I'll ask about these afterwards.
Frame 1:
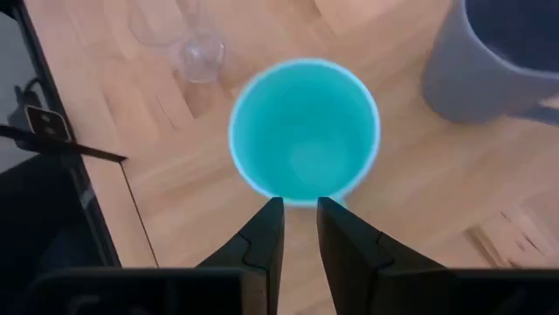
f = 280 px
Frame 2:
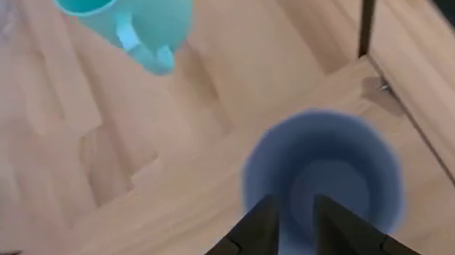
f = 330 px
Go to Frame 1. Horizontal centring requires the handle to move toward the left.
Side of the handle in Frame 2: left.
